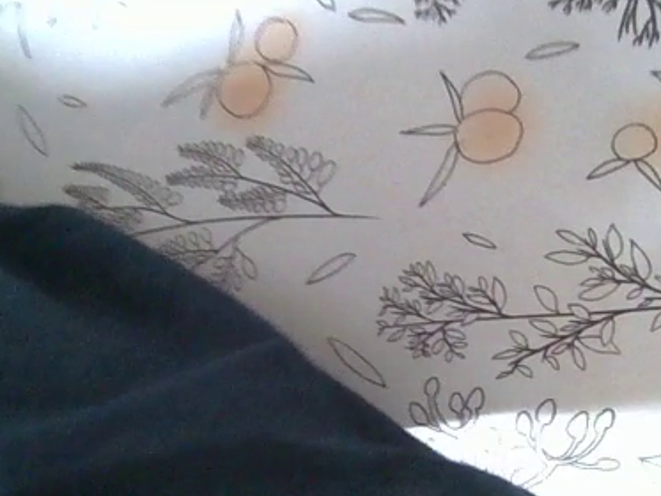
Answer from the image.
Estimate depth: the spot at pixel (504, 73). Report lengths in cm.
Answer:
11.8 centimetres
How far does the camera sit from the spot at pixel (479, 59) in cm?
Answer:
12.0 centimetres
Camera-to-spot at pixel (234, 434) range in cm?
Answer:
10.8 centimetres
